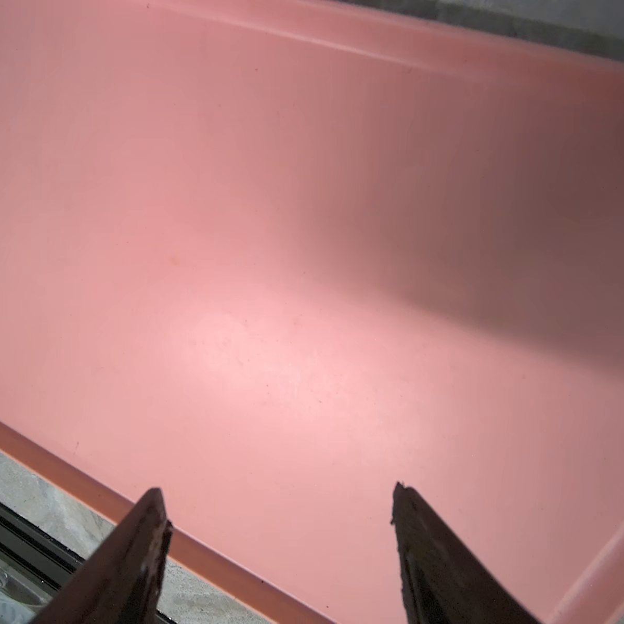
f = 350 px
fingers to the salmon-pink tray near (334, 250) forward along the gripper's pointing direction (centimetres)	8.3
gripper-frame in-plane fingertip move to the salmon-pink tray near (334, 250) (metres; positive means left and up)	-0.026, 0.041
